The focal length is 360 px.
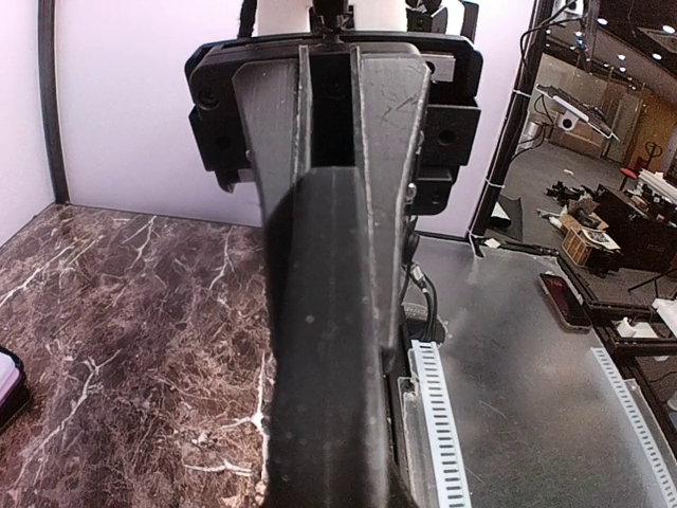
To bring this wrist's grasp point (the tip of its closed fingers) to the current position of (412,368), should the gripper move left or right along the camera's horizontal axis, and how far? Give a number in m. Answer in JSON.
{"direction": "right", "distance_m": 0.109}

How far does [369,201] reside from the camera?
7.6 cm

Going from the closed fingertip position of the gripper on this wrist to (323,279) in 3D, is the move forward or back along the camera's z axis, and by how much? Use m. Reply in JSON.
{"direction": "back", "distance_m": 0.035}

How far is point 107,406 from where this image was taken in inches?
13.54

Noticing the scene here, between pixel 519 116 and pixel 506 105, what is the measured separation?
0.036m

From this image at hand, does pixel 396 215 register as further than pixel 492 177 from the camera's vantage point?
No

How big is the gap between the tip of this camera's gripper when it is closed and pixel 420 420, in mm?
357

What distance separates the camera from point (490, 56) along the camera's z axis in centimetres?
57.8

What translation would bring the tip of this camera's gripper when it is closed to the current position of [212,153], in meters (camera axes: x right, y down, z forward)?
(-0.048, -0.093, 0.040)

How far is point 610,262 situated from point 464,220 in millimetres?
2725

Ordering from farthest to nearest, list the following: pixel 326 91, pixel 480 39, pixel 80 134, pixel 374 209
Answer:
pixel 80 134
pixel 480 39
pixel 326 91
pixel 374 209

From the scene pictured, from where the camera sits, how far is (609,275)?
2502 millimetres

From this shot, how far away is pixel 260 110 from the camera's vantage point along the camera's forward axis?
8.7 centimetres

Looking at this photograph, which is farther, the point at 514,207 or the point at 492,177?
the point at 514,207

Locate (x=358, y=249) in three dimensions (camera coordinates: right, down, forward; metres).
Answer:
(0.005, -0.001, 0.061)

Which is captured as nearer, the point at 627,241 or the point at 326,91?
the point at 326,91

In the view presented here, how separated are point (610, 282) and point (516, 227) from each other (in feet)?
3.239

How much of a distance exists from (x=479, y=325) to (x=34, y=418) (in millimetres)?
658

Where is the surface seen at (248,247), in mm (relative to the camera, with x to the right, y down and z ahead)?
(-150, -16, 658)

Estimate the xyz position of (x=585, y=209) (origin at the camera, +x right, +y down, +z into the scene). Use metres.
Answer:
(2.558, -0.465, 2.997)

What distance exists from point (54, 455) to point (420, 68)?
1.508 ft

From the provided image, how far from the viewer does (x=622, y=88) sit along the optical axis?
4441 mm

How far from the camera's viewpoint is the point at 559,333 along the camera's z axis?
56.7 cm

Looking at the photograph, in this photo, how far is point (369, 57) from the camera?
92mm

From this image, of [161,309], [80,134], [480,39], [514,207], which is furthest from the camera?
[514,207]

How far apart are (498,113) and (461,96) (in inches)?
25.24

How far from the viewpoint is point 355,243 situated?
6.2cm
